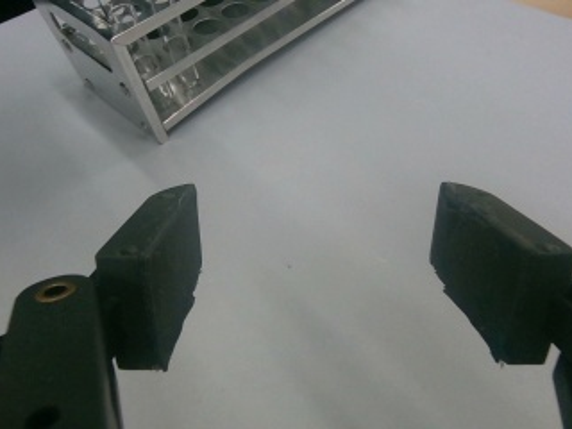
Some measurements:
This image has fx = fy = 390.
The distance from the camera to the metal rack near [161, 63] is 22.1cm.
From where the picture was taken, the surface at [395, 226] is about 19.9cm away.
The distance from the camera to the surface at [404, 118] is 24.2cm.
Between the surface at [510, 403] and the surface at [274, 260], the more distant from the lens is the surface at [274, 260].
